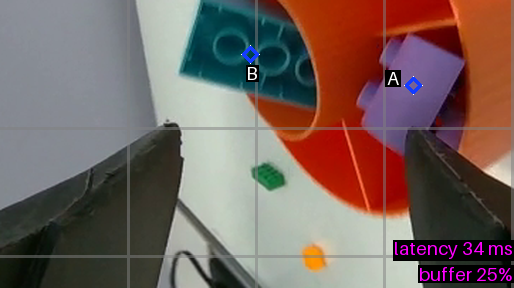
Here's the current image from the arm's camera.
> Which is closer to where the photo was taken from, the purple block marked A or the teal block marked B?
The purple block
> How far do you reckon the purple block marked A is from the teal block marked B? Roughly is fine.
3 in
